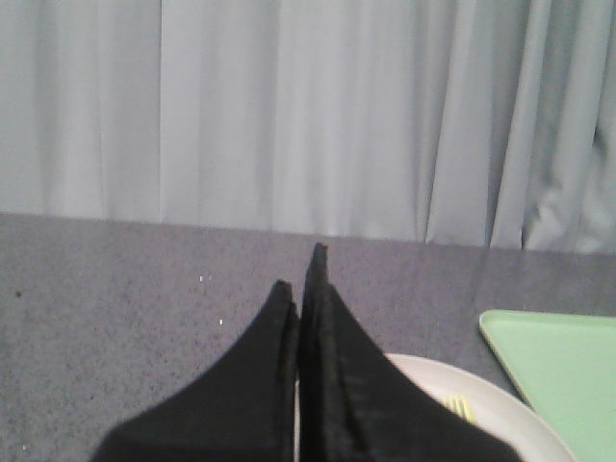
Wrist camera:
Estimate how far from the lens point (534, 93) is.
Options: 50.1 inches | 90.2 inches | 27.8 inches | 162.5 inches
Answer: 27.8 inches
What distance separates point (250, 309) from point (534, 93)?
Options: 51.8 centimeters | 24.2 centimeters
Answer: 51.8 centimeters
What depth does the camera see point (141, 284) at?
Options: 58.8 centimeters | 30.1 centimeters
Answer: 58.8 centimeters
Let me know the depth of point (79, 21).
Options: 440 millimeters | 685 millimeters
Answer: 685 millimeters
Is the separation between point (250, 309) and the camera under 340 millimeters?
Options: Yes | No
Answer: No
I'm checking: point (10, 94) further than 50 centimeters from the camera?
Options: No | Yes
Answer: Yes
